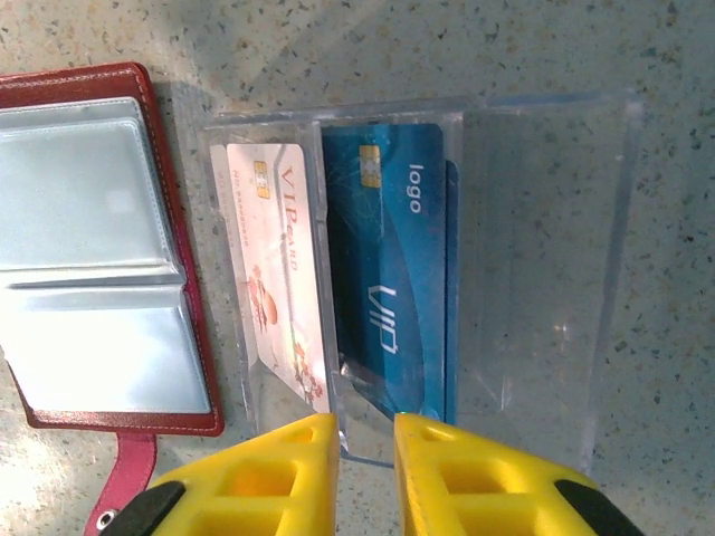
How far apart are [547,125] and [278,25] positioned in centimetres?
9.5

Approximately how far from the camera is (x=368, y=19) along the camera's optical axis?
0.457 feet

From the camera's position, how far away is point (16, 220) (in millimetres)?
173

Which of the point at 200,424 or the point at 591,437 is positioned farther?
the point at 200,424

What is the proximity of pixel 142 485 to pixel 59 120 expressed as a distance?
0.17 metres

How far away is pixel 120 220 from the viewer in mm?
167

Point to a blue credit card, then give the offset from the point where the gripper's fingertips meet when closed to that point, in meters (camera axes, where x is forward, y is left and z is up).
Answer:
[391, 268], offset (0.025, -0.007, 0.036)

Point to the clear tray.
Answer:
[547,257]

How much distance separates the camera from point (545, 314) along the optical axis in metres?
0.16

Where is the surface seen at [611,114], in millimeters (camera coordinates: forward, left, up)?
(138, -80, 50)

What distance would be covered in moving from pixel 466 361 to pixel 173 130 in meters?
0.14

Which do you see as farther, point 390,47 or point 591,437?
point 591,437

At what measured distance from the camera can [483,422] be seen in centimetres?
18.4

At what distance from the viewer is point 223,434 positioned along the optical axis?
0.685 feet

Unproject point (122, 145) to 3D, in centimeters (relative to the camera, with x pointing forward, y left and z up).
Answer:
(15.6, 8.5, 4.6)

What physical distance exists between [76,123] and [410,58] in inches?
4.74

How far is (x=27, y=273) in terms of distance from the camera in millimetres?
181

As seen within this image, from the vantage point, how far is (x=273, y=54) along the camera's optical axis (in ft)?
0.48

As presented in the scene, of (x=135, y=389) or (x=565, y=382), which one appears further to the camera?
(x=135, y=389)
